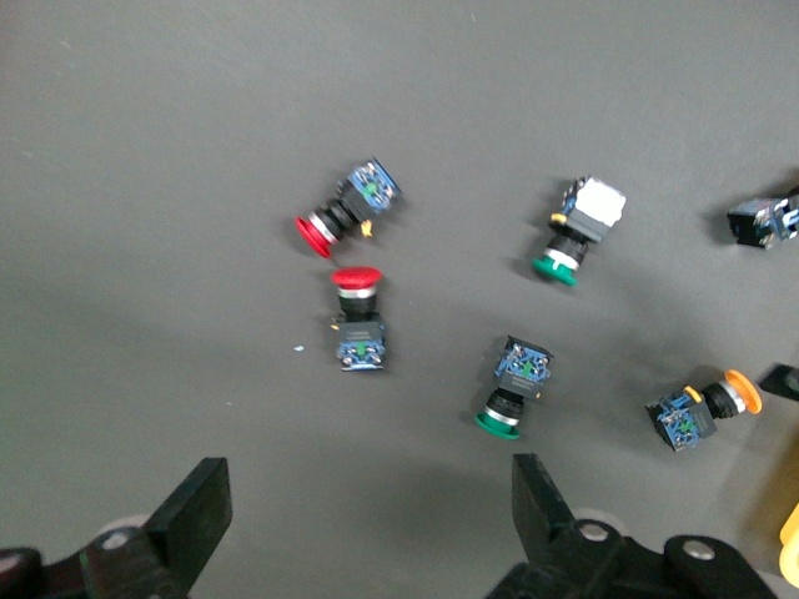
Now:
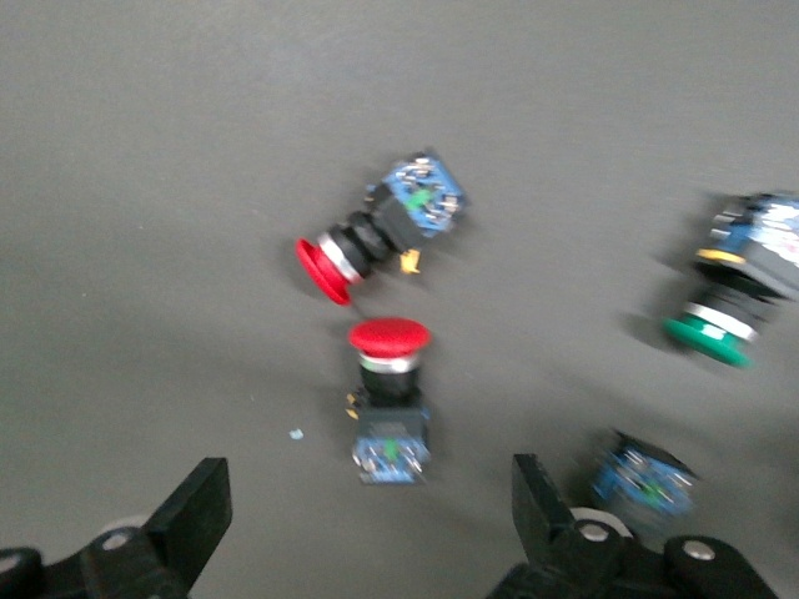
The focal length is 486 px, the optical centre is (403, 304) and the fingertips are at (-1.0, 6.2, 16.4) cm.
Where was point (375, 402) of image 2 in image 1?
[349, 319]
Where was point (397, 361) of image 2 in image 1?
[362, 290]
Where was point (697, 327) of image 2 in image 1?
[548, 263]
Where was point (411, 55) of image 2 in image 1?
[361, 98]
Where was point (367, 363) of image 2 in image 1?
[342, 293]
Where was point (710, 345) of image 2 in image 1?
[556, 274]
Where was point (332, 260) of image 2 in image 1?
[319, 229]
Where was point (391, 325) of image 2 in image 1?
[357, 269]
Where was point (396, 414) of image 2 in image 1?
[363, 326]
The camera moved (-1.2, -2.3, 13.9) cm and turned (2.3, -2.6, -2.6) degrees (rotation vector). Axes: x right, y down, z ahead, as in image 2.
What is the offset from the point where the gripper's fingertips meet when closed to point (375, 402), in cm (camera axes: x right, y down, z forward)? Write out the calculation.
Match in image 1: (349, 319)
Lens distortion: small
With the camera's turn undone = (349, 319) rotated by (-2.3, 2.6, 2.6) degrees = (370, 336)
Shift in y = 336 - 402 = -66 px
Pixels from centre = 336 - 304 = 32 px
Depth = (focal length * move down - pixels from centre * move ahead) / shift = (486 * (-2.3) - 32 * 13.9) / (-66) = (-1117.8 - 444.8) / (-66) = -1562.6 / (-66) = 23.7 cm
Right of the camera = (x - centre x) * depth / focal length = (375 - 403) * 23.7 / 486 = -1.4 cm
Down from the camera = (y - centre y) * depth / focal length = (402 - 304) * 23.7 / 486 = 4.8 cm
Offset = (right, down, depth) - fingertips = (-1.4, 4.8, 23.7) - (-1.0, 6.2, 16.4) = (-0.4, -1.4, 7.3) cm
If I closed now, would that point be between the fingertips? no
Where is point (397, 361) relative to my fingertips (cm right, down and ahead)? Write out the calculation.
Match in image 1: (362, 290)
Lens distortion: small
With the camera's turn undone = (362, 290) rotated by (-2.3, 2.6, 2.6) degrees = (384, 308)
Shift in y = 308 - 361 = -53 px
Pixels from centre = 308 - 304 = 4 px
Depth = (focal length * move down - pixels from centre * move ahead) / shift = (486 * (-2.3) - 4 * 13.9) / (-53) = (-1117.8 - 55.6) / (-53) = -1173.4 / (-53) = 22.1 cm
Right of the camera = (x - centre x) * depth / focal length = (397 - 403) * 22.1 / 486 = -0.3 cm
Down from the camera = (y - centre y) * depth / focal length = (361 - 304) * 22.1 / 486 = 2.6 cm
Offset = (right, down, depth) - fingertips = (-0.3, 2.6, 22.1) - (-1.0, 6.2, 16.4) = (0.7, -3.6, 5.7) cm
If I closed now, would that point be between the fingertips? no
